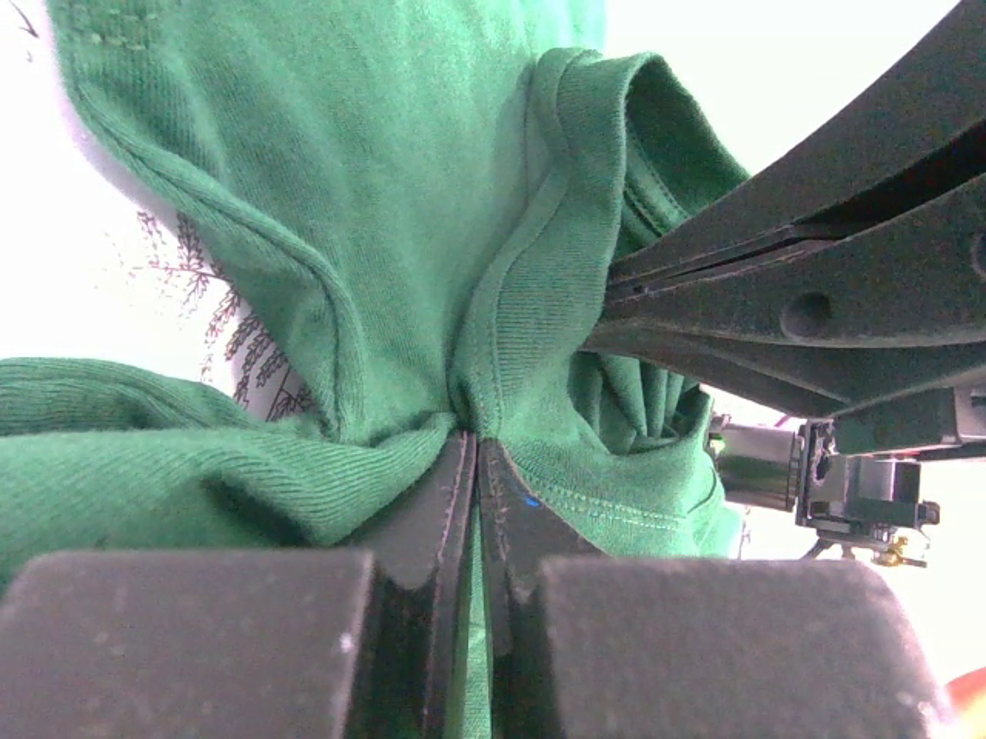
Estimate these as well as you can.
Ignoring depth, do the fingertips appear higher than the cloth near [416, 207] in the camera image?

no

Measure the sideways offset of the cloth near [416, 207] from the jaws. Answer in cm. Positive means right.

-1.3

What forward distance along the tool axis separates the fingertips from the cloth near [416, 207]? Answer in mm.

30

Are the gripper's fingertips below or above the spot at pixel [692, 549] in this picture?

above

